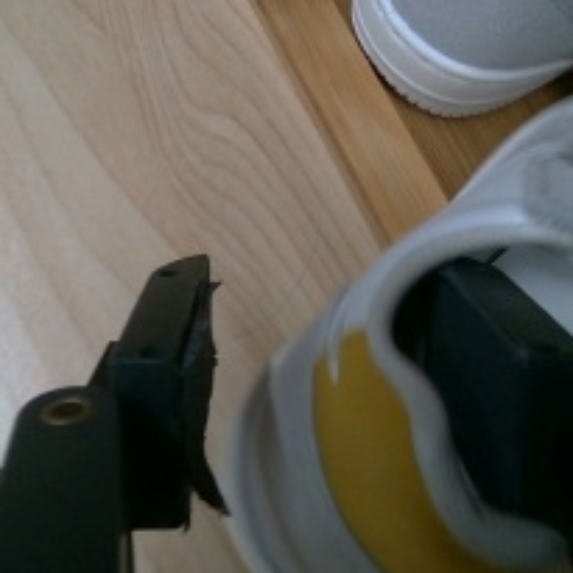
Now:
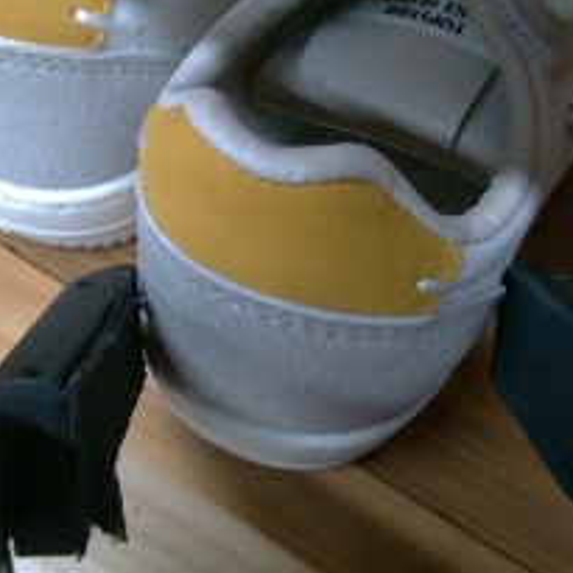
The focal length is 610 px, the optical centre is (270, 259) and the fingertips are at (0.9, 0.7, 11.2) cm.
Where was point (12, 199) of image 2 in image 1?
[398, 34]
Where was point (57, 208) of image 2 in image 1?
[422, 60]
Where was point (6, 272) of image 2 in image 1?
[365, 83]
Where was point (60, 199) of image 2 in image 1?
[429, 55]
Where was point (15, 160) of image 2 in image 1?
[428, 10]
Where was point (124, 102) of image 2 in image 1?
[533, 20]
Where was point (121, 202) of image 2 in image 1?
[463, 85]
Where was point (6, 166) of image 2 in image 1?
[417, 10]
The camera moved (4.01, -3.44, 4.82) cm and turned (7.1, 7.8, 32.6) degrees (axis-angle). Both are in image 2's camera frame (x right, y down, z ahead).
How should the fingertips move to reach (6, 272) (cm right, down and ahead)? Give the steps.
Match in image 1: (365, 83)
Lens distortion: small
With the camera's turn undone = (365, 83) rotated by (-7.1, -7.8, -32.6) degrees = (198, 159)
Disparity in x = 198 - 6 = 192 px
Pixels from centre = 198 - 270 = -72 px
Depth = (focal length * move right - pixels from centre * move ahead) / disparity = (610 * 4.01 - (-72) * 4.82) / 192 = (2446.1 - (-347.04)) / 192 = 2793.14 / 192 = 14.5 cm
Right of the camera = (x - centre x) * depth / focal length = (6 - 270) * 14.5 / 610 = -6.3 cm
Down from the camera = (y - centre y) * depth / focal length = (272 - 259) * 14.5 / 610 = 0.3 cm
Offset = (right, down, depth) - fingertips = (-6.3, 0.3, 14.5) - (0.9, 0.7, 11.2) = (-7.2, -0.4, 3.3) cm
Would closing now pinch that exact spot? no
